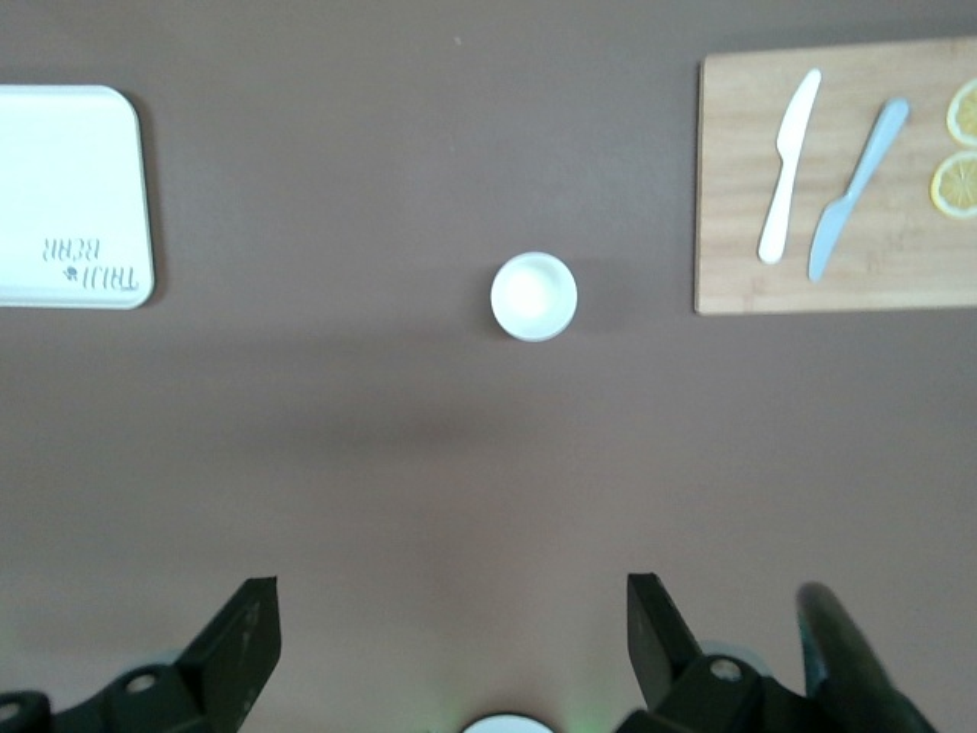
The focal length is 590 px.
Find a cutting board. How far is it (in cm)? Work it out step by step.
Position in the image: (904, 255)
Edge pixels: (836, 46), (836, 309)
Size in pixels = 309 − 46 = 263 px
Physical size ≈ 24.2 cm
Depth = focal length × physical size ÷ size in pixels = 590 × 24.2 ÷ 263 = 54.3 cm
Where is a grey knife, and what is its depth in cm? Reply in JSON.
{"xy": [893, 113], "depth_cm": 54.0}
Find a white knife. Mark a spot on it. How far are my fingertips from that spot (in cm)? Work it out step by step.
Where the fingertips would meet: at (453, 584), depth ≈ 16.4 cm
White knife: at (799, 110), depth ≈ 54.6 cm
Ahead = object depth − fingertip depth = 54.6 − 16.4 = 38.2 cm
Right of the fingertips ≈ 29.7 cm
Down from the fingertips ≈ -30.1 cm
Straight-line distance = √(ahead² + right² + down²) = √(38.2² + 29.7² + (-30.1)²) = 57.0 cm
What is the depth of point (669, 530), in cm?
64.9
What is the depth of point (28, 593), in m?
0.719
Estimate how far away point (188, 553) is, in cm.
69.3
